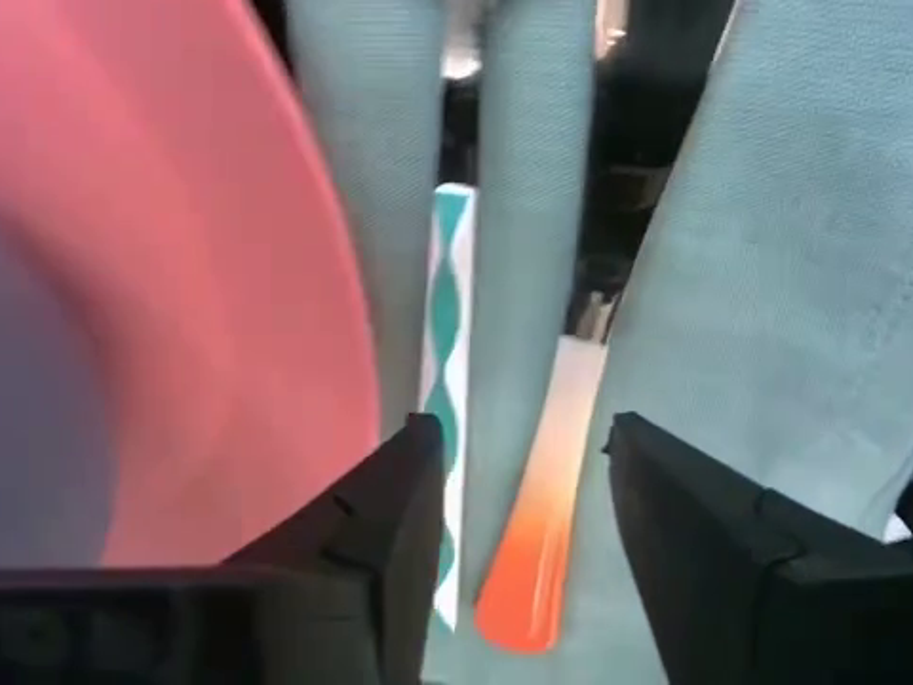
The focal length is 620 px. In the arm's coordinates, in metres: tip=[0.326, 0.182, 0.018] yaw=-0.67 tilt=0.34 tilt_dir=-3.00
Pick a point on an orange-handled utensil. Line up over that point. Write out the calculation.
Orange-handled utensil: at (533, 512)
Spot straight below the gripper: (554, 397)
Error right in the image ≈ -0.002 m
Error up in the image ≈ -0.032 m
Image right, in the arm's axes = (cos(yaw), sin(yaw)) = (cos(-0.67), sin(-0.67)) = (0.784, -0.621)
Image up, in the arm's axes = (-sin(yaw), cos(yaw)) = (0.621, 0.784)
Move = error right · image right + error up · image up = -0.002 · (0.784, -0.621) + (-0.032) · (0.621, 0.784) = (-0.021, -0.024) m
Target = tip + move = (0.326, 0.182) + (-0.021, -0.024) = (0.305, 0.158) m
Length of the move = √((-0.021)² + (-0.024)²) = 0.032 m
Already lined up (within 0.02 m)? 0.032 ≥ 0.02, so no
